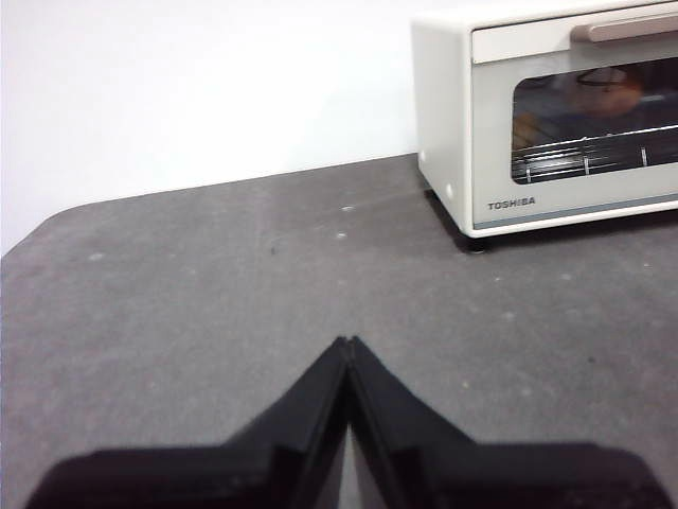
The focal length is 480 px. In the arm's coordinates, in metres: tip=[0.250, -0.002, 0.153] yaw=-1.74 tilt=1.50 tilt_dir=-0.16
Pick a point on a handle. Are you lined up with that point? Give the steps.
Handle: at (637, 27)
Going straight down, the gripper lands: below the image
Error right in the image ≈ 0.207 m
Error up in the image ≈ 0.268 m
Image right, in the arm's axes = (cos(yaw), sin(yaw)) = (cos(-1.74), sin(-1.74)) = (-0.168, -0.986)
Image up, in the arm's axes = (-sin(yaw), cos(yaw)) = (0.986, -0.168)
Move = error right × image right + error up × image up = 0.207 × (-0.168, -0.986) + 0.268 × (0.986, -0.168) = (0.229, -0.249) m
New position = tip + move = (0.250, -0.002) + (0.229, -0.249) = (0.479, -0.251) m
Length of the move = √(0.229² + (-0.249)²) = 0.338 m
Lined up (within 0.02 m)? 0.338 ≥ 0.02, so no
